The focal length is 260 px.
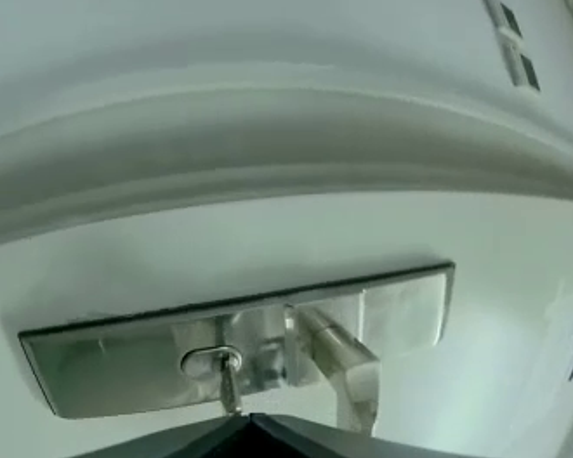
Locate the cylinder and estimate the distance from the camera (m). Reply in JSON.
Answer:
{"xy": [210, 361], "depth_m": 0.148}

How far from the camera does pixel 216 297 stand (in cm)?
15.2

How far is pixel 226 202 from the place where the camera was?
0.16 metres

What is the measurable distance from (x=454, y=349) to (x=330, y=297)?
0.18 metres

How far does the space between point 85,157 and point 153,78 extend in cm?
8.0

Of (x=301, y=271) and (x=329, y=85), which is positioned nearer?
(x=301, y=271)

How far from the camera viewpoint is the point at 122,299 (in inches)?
5.27

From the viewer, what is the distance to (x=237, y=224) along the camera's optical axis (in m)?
0.16

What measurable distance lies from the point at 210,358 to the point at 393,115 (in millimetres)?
257

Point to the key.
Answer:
[233, 389]

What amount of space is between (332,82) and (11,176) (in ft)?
0.90

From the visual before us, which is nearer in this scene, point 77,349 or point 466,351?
point 77,349

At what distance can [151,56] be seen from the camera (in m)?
0.19

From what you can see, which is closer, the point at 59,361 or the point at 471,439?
the point at 59,361

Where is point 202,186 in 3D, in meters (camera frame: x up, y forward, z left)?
(0.028, 0.163, 0.052)

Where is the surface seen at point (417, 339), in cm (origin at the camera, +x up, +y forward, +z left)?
(-9.2, 21.0, -11.9)

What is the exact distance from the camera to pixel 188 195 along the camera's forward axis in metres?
0.15

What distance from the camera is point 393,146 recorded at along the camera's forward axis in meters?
0.23

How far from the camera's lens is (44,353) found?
0.366ft
